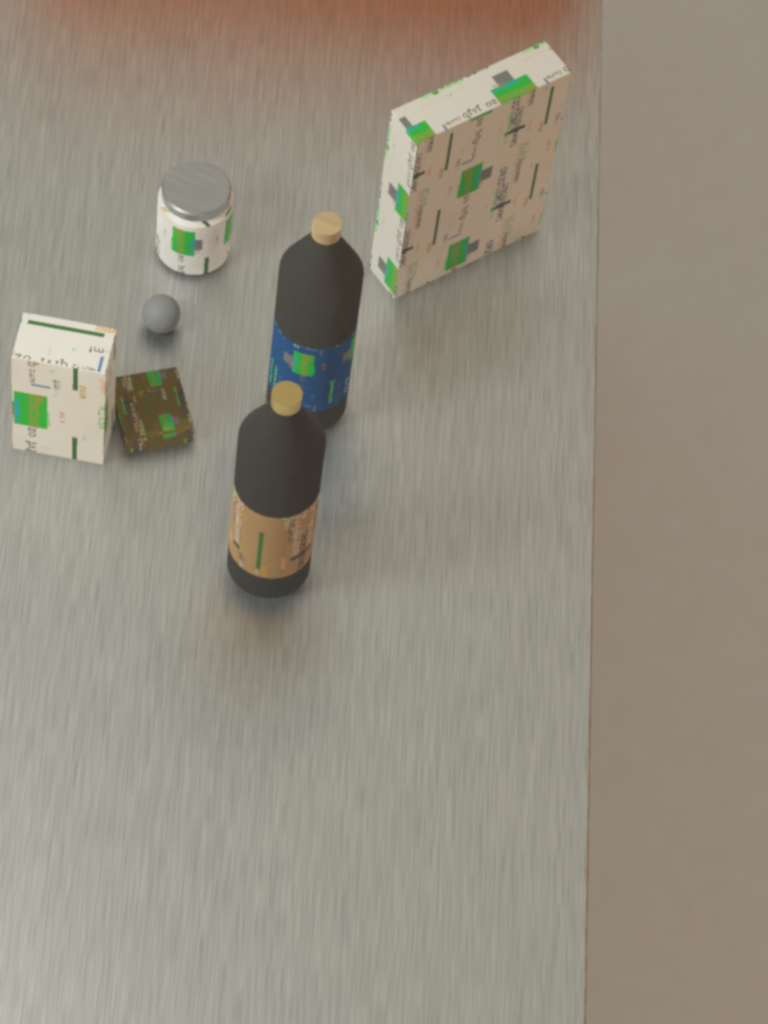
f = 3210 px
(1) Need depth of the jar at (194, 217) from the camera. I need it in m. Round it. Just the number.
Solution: 3.5
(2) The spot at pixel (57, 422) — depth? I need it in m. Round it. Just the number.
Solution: 3.4
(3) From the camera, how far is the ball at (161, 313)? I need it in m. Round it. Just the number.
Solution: 3.5
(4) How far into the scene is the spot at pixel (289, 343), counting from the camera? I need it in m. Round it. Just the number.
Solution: 3.3
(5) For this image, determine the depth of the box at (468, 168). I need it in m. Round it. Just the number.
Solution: 3.4
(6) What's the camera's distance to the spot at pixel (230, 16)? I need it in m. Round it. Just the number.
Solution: 3.8
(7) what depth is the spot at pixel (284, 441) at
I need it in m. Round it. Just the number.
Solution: 3.1
